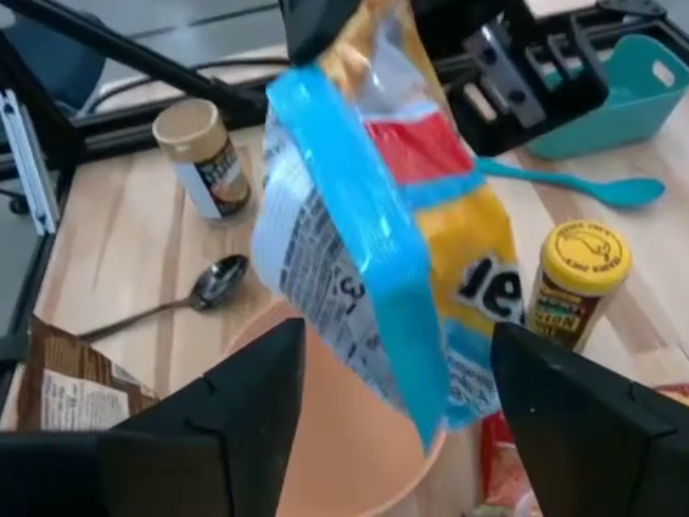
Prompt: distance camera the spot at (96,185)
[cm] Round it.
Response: 55 cm from the camera.

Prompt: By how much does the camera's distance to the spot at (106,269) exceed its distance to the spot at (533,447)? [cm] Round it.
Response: 38 cm.

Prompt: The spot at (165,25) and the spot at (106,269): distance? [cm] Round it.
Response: Around 263 cm.

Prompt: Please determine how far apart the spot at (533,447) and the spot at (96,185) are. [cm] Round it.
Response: Estimated: 58 cm.

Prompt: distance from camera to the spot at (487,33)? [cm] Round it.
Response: 17 cm from the camera.

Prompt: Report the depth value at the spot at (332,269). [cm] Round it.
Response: It's roughly 10 cm from the lens.

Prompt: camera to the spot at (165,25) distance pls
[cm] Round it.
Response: It's roughly 262 cm from the lens.

